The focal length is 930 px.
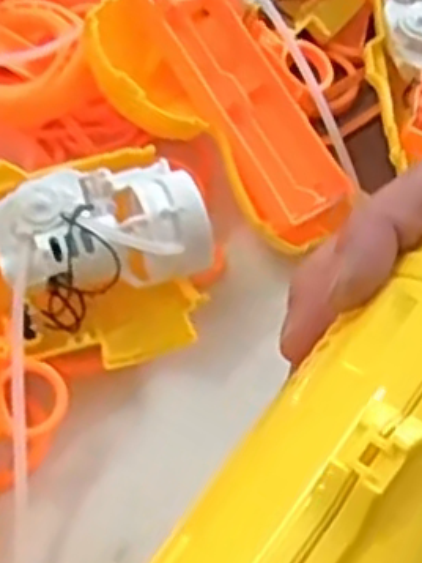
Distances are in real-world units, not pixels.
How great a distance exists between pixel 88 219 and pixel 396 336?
13.8 cm

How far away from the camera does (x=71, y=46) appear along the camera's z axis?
1.129 ft

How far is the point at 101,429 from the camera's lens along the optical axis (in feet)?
1.02

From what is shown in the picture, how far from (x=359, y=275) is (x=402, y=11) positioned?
0.602ft

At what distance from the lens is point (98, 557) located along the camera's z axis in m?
0.29

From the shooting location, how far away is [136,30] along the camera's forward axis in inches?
13.70

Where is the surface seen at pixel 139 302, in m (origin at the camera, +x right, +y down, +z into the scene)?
(-0.025, 0.007, 0.320)

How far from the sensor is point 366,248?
0.671 feet

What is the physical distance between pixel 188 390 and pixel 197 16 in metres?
0.15

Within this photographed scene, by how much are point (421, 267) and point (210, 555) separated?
76 mm

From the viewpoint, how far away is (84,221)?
300 mm

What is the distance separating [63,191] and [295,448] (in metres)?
0.15

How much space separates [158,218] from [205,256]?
21mm

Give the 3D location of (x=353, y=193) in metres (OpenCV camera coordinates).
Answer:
(0.052, -0.033, 0.338)

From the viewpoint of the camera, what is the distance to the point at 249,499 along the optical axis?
18.3 cm

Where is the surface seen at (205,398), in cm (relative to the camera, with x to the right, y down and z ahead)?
(-0.2, 4.0, 31.9)

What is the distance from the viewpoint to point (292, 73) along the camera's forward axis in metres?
0.35

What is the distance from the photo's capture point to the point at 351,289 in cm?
20.4
